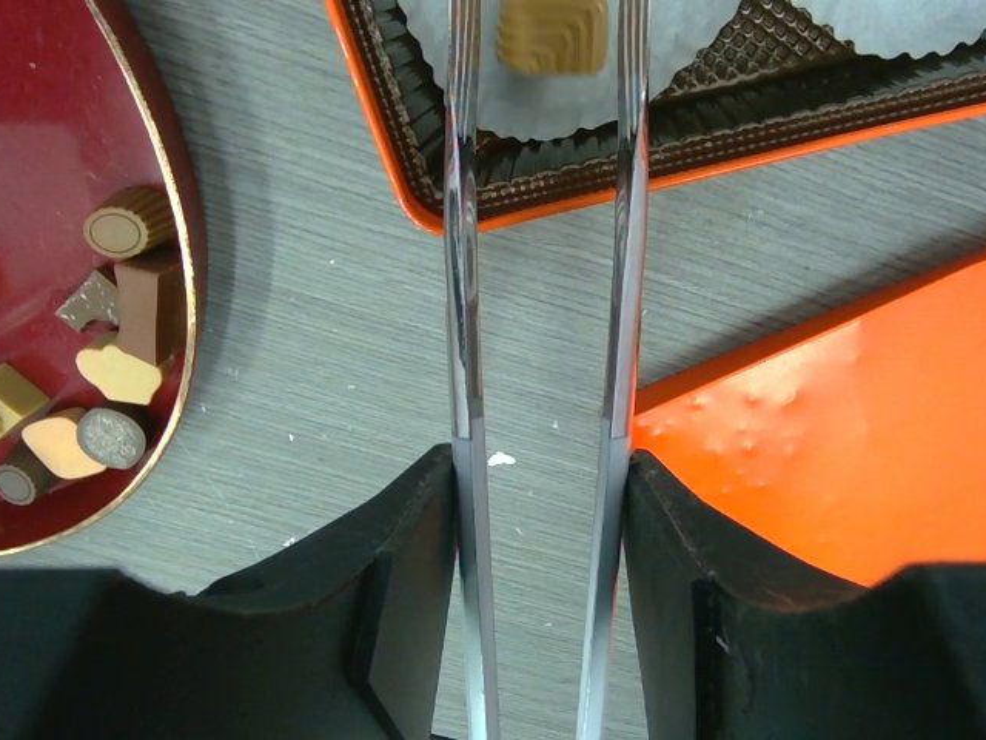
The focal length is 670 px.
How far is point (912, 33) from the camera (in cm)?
15.8
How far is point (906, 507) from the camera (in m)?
0.264
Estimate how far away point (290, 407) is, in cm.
25.6
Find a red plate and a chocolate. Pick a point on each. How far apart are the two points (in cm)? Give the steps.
Red plate: pixel (53, 131), depth ≈ 20.3 cm
Chocolate: pixel (148, 276), depth ≈ 20.4 cm
Gap across the image ≈ 5.4 cm
Depth gap = 20.4 − 20.3 = 0.1 cm
Total distance = √(gap across the image² + depth gap²) = √(5.4² + 0.1²) = 5.4 cm
